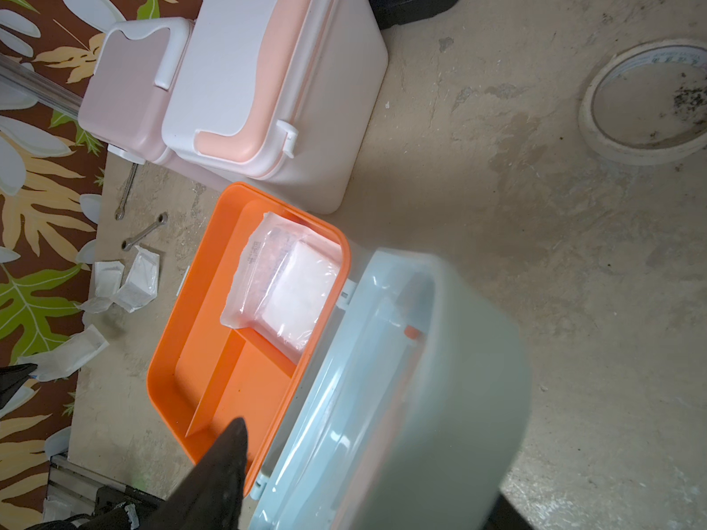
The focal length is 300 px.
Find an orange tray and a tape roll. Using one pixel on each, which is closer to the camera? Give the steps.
Orange tray: at (221, 376), depth ≈ 27.5 cm
Tape roll: at (636, 155), depth ≈ 23.3 cm
Comparison: 23.3 < 27.5
Answer: tape roll
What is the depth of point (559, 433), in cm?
24.1
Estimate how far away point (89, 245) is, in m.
0.726
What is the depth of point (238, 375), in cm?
27.6
